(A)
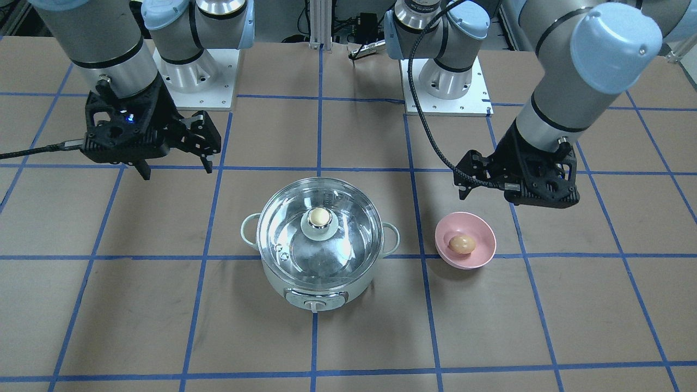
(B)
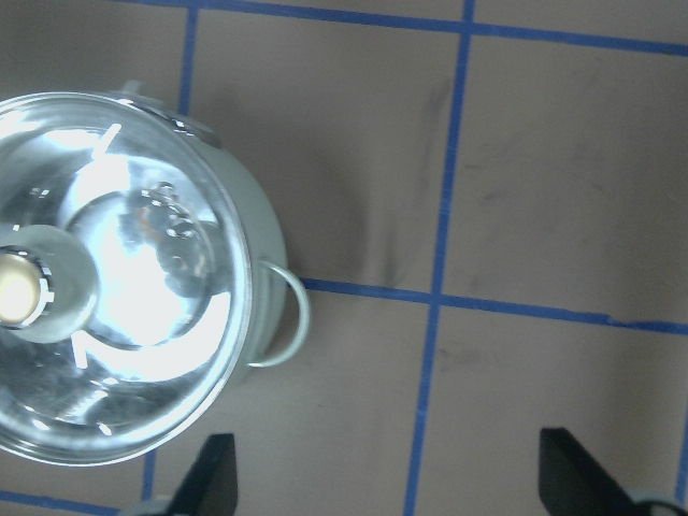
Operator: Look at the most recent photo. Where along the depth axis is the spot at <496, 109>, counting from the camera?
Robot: 42.9 centimeters
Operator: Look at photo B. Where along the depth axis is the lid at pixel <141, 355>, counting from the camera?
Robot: 38.4 centimeters
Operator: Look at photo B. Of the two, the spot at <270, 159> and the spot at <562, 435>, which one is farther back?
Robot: the spot at <270, 159>
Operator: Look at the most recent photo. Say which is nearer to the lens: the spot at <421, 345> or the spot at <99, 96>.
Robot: the spot at <99, 96>
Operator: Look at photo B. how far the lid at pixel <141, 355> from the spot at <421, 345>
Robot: 23.4 centimeters
